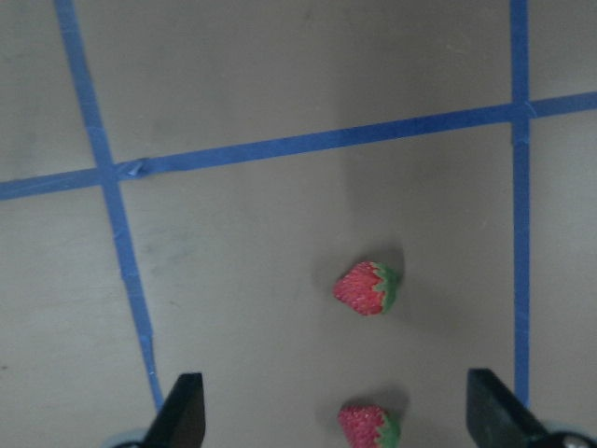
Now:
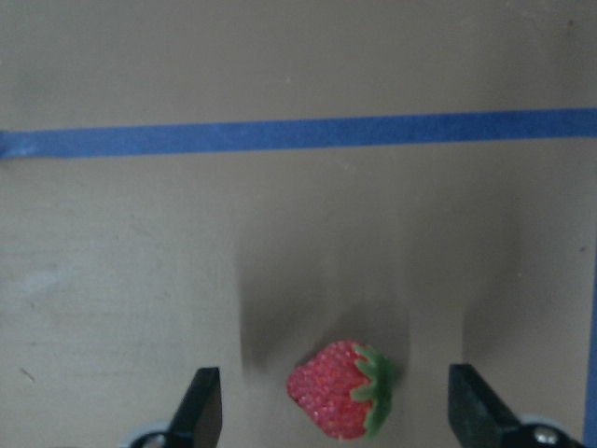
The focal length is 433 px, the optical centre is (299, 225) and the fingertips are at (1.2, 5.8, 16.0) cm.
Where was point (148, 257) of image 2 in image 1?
[243, 225]
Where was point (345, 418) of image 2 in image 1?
[371, 302]
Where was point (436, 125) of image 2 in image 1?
[409, 125]
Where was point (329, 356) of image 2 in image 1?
[358, 270]
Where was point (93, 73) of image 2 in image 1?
[199, 116]
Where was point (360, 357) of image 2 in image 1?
[376, 268]
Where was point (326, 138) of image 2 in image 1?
[343, 141]
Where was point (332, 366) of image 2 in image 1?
[360, 275]
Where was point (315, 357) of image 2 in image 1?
[349, 272]
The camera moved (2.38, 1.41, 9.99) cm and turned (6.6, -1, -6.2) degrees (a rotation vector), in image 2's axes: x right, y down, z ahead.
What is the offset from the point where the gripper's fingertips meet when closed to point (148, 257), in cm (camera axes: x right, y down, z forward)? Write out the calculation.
Match in image 1: (243, 225)
Lens distortion: small
Without the rotation = (243, 225) rotated by (-6.6, 1, 6.2) degrees = (248, 269)
Parallax in x = 248 − 148 = 100 px
Pixels from centre = 248 − 299 = -51 px
Depth = (focal length × move right − pixels from centre × move ahead) ÷ parallax = (433 × 2.38 − (-51) × 9.99) ÷ 100 = (1030.54 − (-509.49)) ÷ 100 = 1540.03 ÷ 100 = 15.4 cm
Right of the camera = (x − centre x) × depth ÷ focal length = (148 − 299) × 15.4 ÷ 433 = -5.4 cm
Down from the camera = (y − centre y) × depth ÷ focal length = (257 − 225) × 15.4 ÷ 433 = 1.1 cm
From the fingertips = (right, down, depth) − fingertips = (-5.4, 1.1, 15.4) − (1.2, 5.8, 16.0) = (-6.6, -4.7, -0.6) cm
If I closed now, would that point be between the fingertips? no
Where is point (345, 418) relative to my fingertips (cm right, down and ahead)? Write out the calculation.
Match in image 1: (371, 302)
Lens distortion: small
Without the rotation = (371, 302) rotated by (-6.6, 1, 6.2) degrees = (369, 363)
Parallax in y = 363 − 418 = -55 px
Pixels from centre = 363 − 225 = 138 px
Depth = (focal length × move down − pixels from centre × move ahead) ÷ parallax = (433 × 1.41 − 138 × 9.99) ÷ (-55) = (610.53 − 1378.62) ÷ (-55) = -768.09 ÷ (-55) = 14.0 cm
Right of the camera = (x − centre x) × depth ÷ focal length = (345 − 299) × 14.0 ÷ 433 = 1.5 cm
Down from the camera = (y − centre y) × depth ÷ focal length = (418 − 225) × 14.0 ÷ 433 = 6.2 cm
From the fingertips = (right, down, depth) − fingertips = (1.5, 6.2, 14.0) − (1.2, 5.8, 16.0) = (0.3, 0.4, -2.0) cm
If I closed now, would that point be between the fingertips? yes
